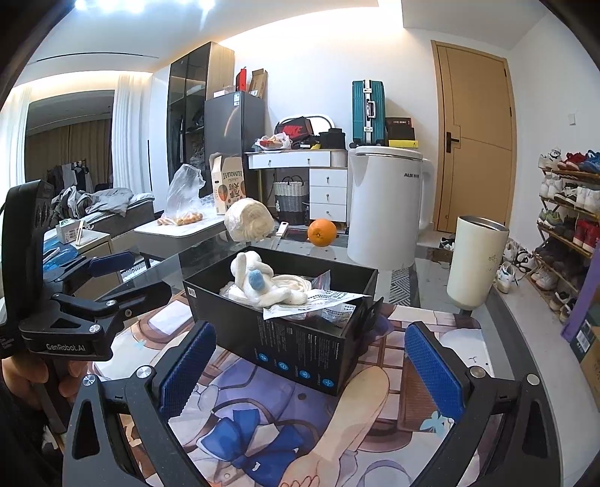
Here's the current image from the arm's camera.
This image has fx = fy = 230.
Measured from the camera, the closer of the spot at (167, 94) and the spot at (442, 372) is the spot at (442, 372).
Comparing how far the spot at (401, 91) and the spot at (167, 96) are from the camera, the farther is the spot at (167, 96).
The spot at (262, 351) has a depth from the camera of 0.19 meters.
